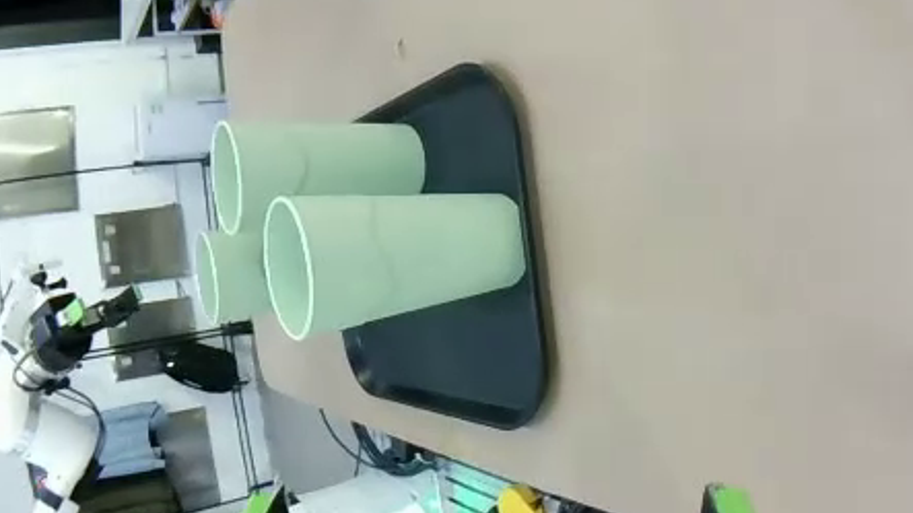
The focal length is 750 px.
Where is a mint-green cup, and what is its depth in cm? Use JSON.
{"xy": [351, 260], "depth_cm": 41.6}
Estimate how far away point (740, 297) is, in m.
0.359
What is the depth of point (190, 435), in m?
4.156
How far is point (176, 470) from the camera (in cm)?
409.1
